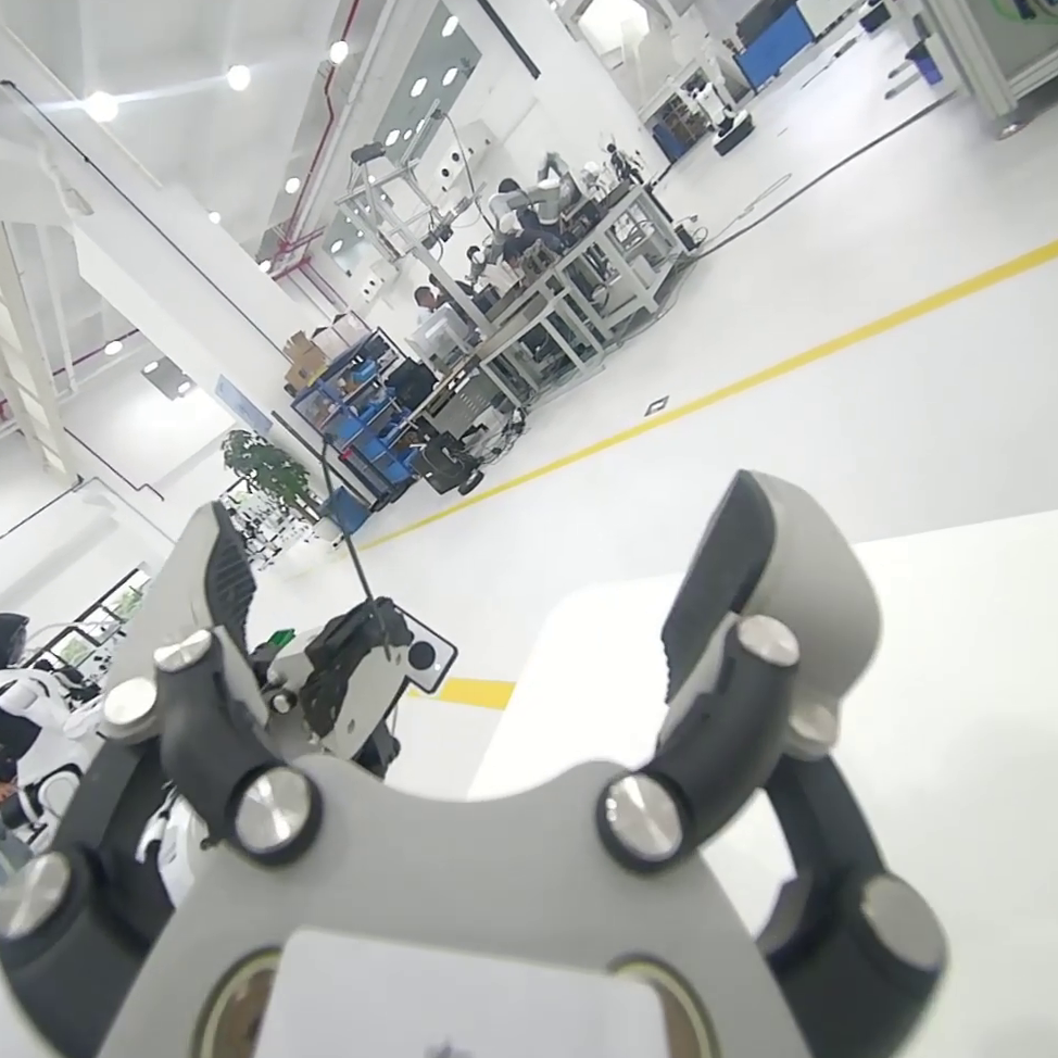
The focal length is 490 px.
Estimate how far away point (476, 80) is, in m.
6.009
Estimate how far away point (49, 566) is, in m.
6.549
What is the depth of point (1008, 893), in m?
0.207
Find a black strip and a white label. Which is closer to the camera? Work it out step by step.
Black strip: pixel (495, 15), depth ≈ 572.2 cm
White label: pixel (356, 1007), depth ≈ 4.5 cm
Depths: 4.5 < 572.2
Answer: white label
